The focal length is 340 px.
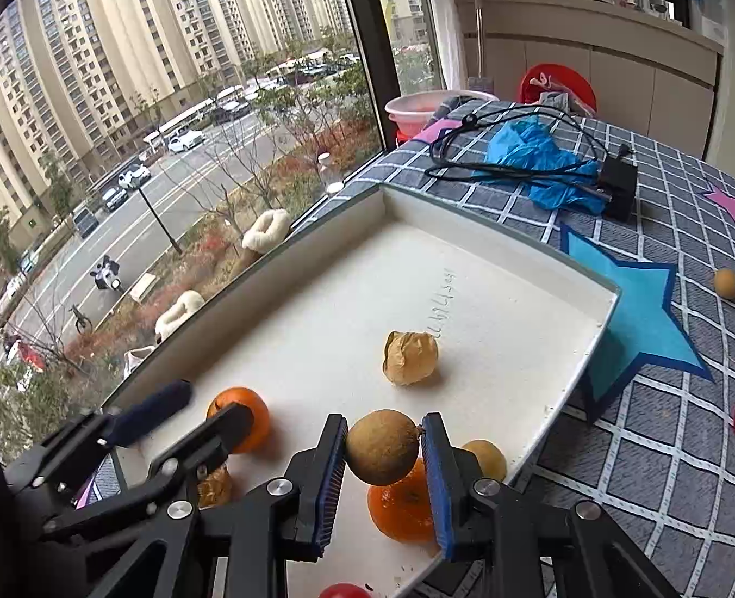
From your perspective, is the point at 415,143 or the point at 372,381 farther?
the point at 415,143

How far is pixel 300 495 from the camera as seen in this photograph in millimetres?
72

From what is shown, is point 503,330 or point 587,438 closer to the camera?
point 587,438

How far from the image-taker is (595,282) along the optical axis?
166 millimetres

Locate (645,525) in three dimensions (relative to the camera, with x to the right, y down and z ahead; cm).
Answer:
(13.7, 10.7, 9.2)

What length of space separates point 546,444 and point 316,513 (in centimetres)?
12.9

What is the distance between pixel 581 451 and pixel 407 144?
1.280 ft

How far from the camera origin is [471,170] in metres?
0.326

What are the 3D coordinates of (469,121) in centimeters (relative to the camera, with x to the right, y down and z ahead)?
(13.7, -25.1, 40.5)

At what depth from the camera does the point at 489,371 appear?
174mm

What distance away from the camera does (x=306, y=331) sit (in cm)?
22.1

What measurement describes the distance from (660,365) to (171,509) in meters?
0.247

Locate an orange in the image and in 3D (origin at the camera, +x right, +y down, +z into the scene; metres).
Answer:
[403, 507], at (0.013, 0.081, 0.112)

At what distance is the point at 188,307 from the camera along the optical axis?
0.725 m

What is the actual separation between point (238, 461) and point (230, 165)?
3.235 ft

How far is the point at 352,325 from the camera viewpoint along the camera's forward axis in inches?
8.52

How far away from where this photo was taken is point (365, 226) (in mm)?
277

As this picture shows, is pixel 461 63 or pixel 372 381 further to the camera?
pixel 461 63

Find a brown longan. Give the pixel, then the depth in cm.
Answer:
(381, 447), 9.9 cm
